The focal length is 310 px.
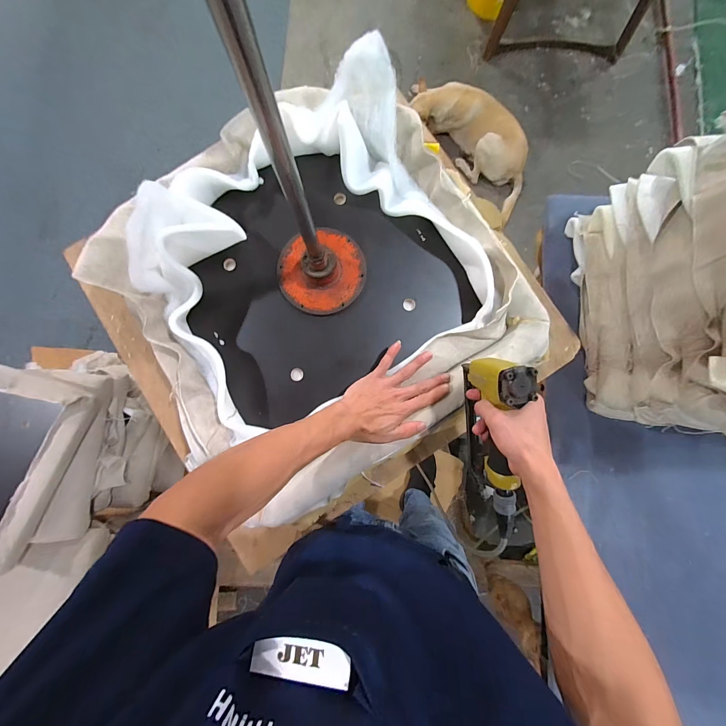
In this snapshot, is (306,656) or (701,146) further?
(701,146)

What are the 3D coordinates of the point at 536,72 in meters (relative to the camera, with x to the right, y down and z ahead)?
(1.041, -1.746, 1.884)

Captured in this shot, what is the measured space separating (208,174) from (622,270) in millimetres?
865

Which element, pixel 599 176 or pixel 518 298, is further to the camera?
pixel 599 176

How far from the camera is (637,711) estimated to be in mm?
247

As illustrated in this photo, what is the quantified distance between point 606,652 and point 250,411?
0.49 m

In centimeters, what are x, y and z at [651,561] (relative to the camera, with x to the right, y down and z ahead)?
(74.1, 51.0, 80.6)

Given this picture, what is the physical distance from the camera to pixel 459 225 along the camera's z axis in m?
0.51

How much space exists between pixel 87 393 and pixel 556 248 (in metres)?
1.36

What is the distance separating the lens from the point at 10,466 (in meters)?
0.81

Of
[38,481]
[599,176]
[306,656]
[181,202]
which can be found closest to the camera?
[306,656]

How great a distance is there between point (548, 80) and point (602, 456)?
2263mm

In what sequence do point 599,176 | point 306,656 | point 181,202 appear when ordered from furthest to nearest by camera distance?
point 599,176
point 181,202
point 306,656

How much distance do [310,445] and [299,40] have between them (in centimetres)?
239.8

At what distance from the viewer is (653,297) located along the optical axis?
0.65 metres

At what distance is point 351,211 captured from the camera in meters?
0.54

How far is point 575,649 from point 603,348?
0.70 m

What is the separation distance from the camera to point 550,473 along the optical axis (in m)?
0.34

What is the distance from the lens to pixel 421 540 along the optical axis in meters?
0.55

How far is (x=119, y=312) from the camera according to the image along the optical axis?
1.946 ft

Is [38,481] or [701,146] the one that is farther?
[38,481]

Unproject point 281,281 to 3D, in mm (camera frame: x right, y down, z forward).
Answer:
(-134, -133, 515)

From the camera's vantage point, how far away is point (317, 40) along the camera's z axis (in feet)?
5.71
